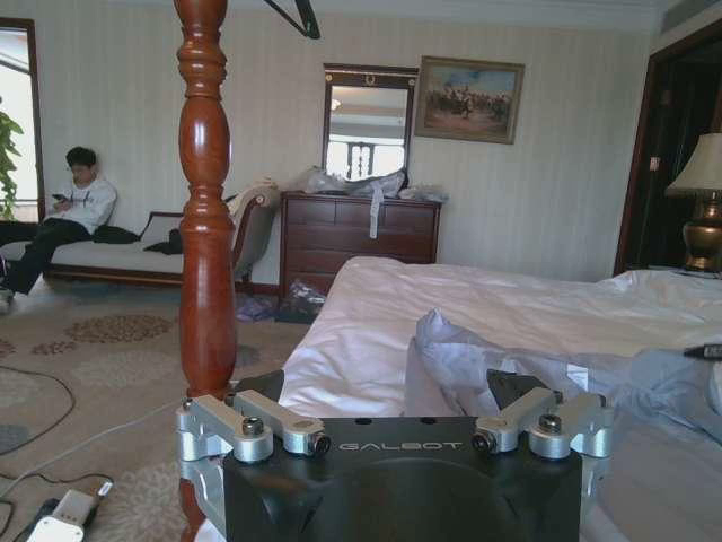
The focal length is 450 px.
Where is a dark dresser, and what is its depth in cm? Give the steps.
Location: (324, 228)
Edges: (281, 243), (436, 246)
Apparent span = √((436 − 281)² + (246 − 243)²) = 155 px
True span ≈ 115.2 cm
Distance = focal length × true span / apparent span = 450 × 115.2 / 155 = 334.5 cm
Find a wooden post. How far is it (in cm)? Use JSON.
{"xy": [204, 140], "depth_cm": 69.7}
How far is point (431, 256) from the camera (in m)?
3.312
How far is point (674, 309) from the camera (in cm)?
129.8
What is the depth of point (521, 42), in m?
3.487
